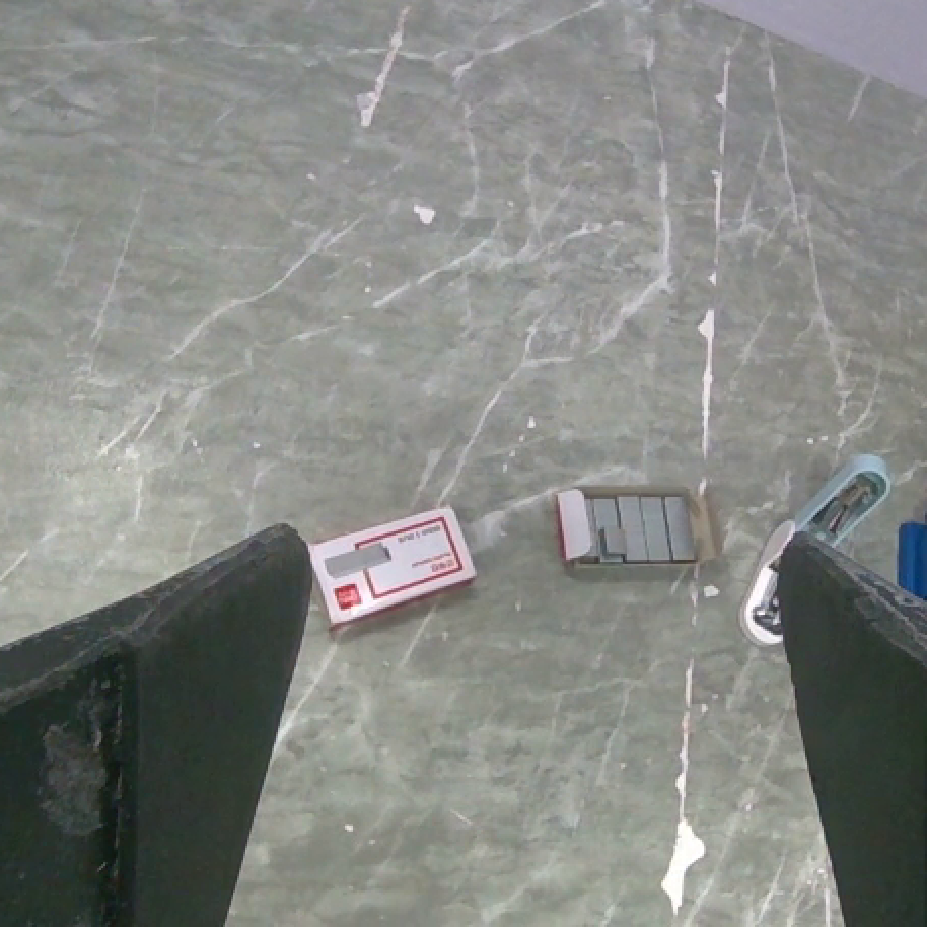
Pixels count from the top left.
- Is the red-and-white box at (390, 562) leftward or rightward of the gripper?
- Left
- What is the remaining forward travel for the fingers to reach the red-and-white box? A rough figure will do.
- About 13 cm
